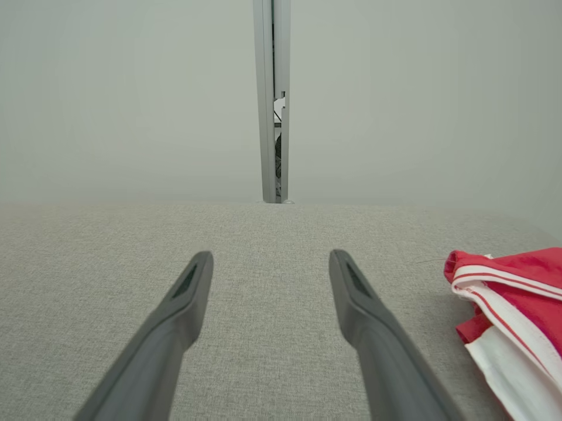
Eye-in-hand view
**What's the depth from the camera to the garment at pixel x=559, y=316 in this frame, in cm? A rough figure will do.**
about 18 cm

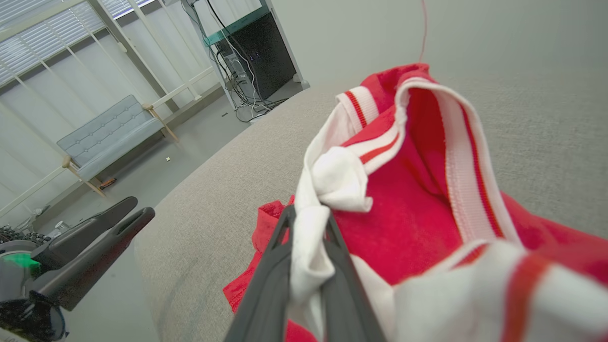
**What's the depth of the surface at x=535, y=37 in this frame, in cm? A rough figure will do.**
about 43 cm

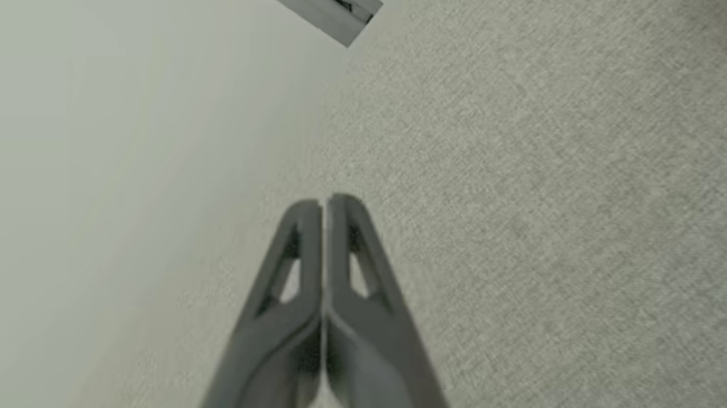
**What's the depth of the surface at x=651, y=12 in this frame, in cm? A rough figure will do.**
about 22 cm

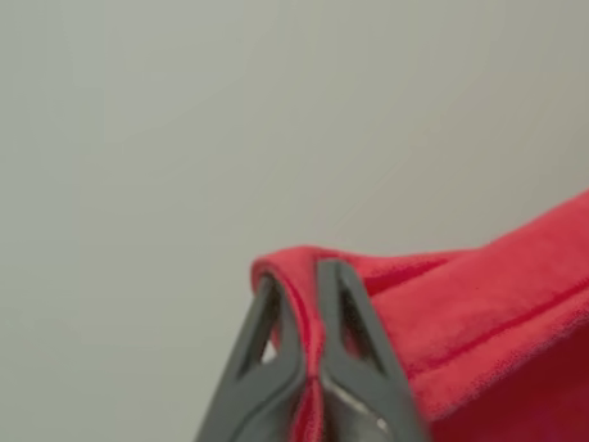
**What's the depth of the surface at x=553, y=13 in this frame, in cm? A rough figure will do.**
about 42 cm

